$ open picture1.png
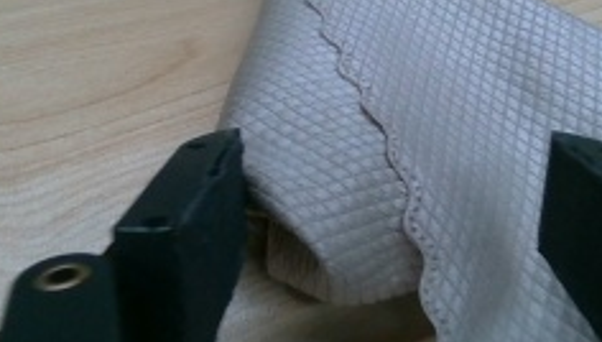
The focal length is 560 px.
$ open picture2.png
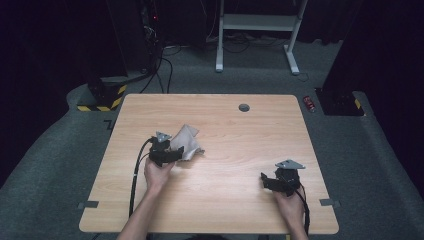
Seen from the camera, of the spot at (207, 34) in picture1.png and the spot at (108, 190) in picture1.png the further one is the spot at (207, 34) in picture1.png.
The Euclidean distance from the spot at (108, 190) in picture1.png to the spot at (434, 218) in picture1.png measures 9 cm.
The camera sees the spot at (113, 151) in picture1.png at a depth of 15 cm.
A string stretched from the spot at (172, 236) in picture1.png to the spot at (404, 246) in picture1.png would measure 5 cm.
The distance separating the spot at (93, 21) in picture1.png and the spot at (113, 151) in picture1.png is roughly 5 cm.
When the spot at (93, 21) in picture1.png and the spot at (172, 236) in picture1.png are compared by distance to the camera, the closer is the spot at (172, 236) in picture1.png.
